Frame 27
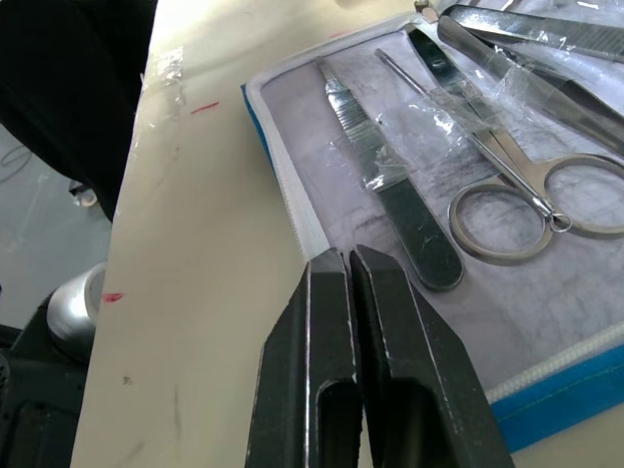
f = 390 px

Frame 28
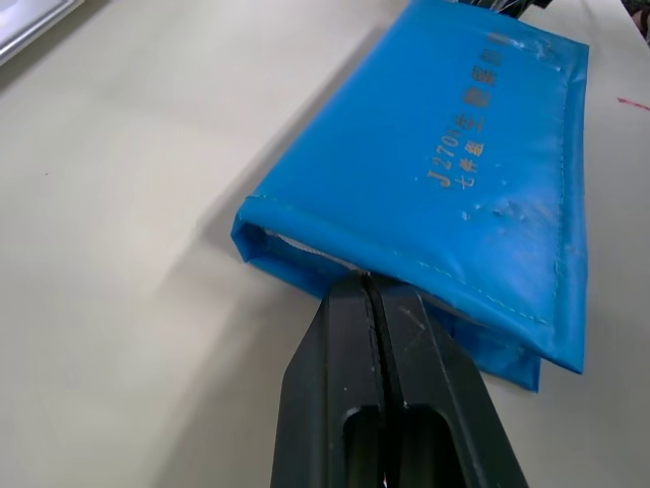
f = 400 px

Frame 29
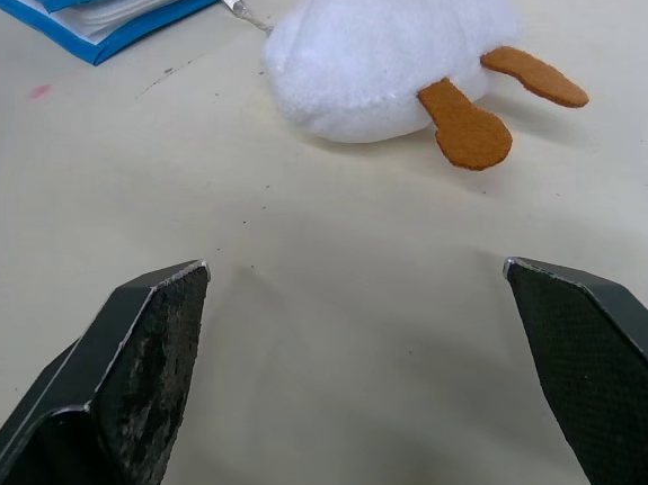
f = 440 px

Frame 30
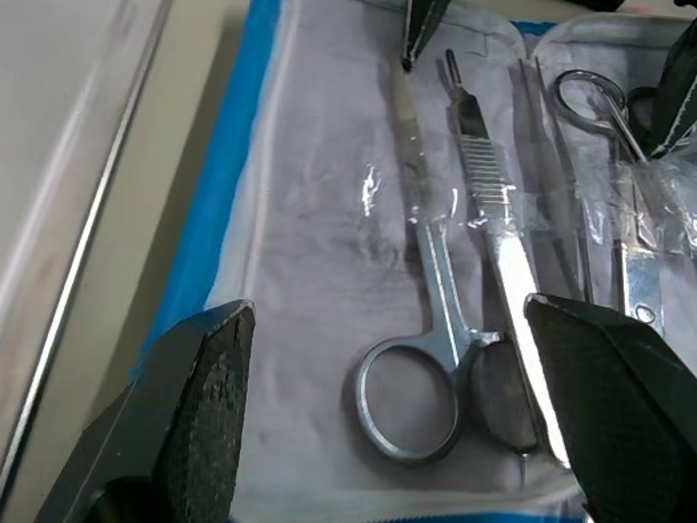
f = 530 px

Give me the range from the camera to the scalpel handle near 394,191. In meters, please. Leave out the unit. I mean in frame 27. 0.119
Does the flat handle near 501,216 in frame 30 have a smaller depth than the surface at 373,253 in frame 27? nope
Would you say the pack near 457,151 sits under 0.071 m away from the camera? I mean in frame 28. nope
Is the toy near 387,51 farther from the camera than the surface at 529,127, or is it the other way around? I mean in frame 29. surface at 529,127
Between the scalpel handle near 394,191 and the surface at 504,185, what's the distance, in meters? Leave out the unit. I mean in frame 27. 0.030
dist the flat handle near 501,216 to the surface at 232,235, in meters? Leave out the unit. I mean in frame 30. 0.068
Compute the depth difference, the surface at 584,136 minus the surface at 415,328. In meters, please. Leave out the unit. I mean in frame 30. 0.033
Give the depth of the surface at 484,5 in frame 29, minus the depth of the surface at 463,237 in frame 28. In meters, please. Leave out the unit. 0.053
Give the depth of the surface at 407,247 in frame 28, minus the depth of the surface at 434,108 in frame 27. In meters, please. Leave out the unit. -0.041
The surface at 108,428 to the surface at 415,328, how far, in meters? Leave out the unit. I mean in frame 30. 0.075
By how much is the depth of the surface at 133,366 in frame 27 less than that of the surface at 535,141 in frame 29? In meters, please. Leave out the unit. 0.029
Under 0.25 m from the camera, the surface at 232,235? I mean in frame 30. yep
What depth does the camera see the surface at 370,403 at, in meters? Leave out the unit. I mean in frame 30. 0.111
